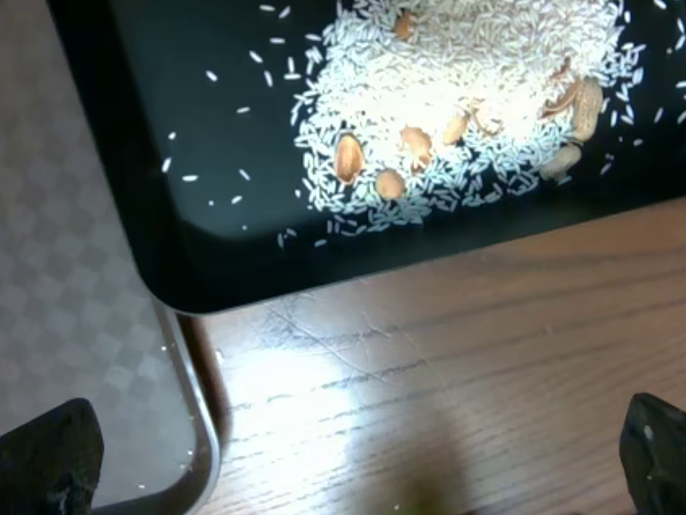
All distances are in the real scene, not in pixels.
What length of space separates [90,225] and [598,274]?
249 mm

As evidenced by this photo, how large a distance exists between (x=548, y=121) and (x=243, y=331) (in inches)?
6.96

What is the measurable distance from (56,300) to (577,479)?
0.288 metres

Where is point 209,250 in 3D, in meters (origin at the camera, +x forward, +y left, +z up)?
(0.254, 0.064, 0.004)

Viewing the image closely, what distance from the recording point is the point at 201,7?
9.05 inches

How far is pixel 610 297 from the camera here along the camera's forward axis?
26.6cm

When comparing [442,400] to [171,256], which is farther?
[442,400]

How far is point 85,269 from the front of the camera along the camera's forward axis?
25.5 cm

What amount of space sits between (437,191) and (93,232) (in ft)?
0.538

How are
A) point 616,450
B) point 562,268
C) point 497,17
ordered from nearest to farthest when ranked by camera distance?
1. point 497,17
2. point 562,268
3. point 616,450

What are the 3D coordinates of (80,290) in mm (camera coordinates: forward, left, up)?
(257, 127, -16)

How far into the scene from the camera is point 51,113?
0.239 meters

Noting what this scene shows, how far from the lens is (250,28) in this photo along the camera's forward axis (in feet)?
0.762

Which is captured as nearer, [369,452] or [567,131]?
[567,131]

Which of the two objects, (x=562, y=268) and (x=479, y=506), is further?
(x=479, y=506)

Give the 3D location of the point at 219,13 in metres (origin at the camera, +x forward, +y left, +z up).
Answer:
(0.231, 0.054, 0.107)

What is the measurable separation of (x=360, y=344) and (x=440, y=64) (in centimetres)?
13.9

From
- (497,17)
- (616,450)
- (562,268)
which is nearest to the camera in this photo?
(497,17)

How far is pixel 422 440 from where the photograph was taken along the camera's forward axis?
0.281m

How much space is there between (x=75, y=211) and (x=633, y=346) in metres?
0.285

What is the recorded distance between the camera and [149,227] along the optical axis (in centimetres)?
23.0

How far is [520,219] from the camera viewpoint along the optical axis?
0.800 feet

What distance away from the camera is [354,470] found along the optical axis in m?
0.284
